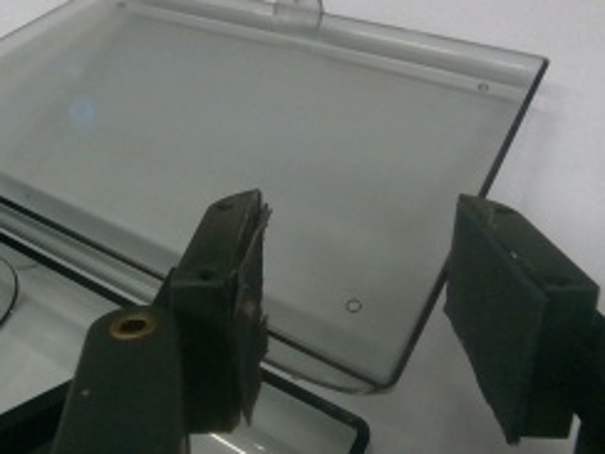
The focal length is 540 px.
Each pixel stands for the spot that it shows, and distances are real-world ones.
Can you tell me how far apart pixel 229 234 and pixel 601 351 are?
54 millimetres

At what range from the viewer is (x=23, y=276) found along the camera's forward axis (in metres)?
0.173

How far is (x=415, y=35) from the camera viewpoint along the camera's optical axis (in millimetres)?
203

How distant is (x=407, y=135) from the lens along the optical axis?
178 millimetres

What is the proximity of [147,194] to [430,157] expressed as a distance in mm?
95

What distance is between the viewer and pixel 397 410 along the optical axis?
0.436ft

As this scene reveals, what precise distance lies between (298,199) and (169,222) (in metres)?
0.043

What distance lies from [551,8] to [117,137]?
17.0cm

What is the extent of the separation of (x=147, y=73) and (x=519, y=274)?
0.604 feet

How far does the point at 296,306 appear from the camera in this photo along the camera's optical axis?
0.500ft

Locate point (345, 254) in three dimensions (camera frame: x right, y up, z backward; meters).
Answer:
(0.013, -0.008, -0.158)

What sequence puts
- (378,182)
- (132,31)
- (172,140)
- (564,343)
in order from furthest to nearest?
1. (132,31)
2. (172,140)
3. (378,182)
4. (564,343)

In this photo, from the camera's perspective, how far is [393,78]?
193 millimetres

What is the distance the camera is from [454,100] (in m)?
0.182

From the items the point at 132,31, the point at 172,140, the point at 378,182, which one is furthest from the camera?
the point at 132,31

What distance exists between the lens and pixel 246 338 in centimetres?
7.7

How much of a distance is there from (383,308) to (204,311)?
85mm

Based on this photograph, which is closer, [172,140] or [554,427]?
[554,427]

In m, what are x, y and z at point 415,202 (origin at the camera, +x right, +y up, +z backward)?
(0.034, 0.008, -0.164)

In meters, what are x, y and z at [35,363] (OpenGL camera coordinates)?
(-0.077, -0.039, -0.156)

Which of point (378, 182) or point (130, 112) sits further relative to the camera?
point (130, 112)

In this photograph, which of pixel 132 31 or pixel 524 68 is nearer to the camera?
pixel 524 68

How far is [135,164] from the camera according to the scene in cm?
19.2
